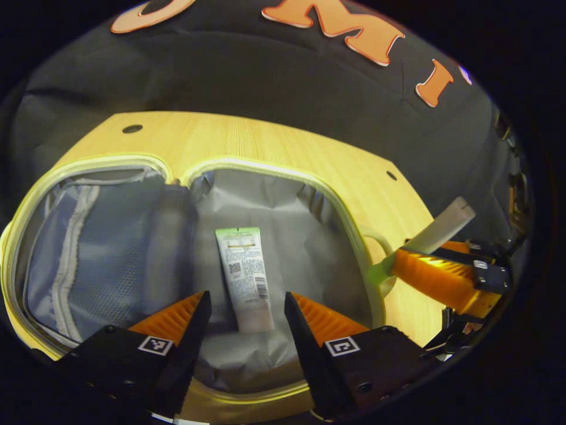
- depth reading for pixel (213, 91): 14.6 in
- depth reading for pixel (276, 160): 15.5 in
- depth reading for pixel (237, 190): 10.2 in
- depth reading for pixel (325, 91): 16.5 in
- depth reading for pixel (101, 232): 5.0 in
- depth reading for pixel (401, 237): 15.1 in
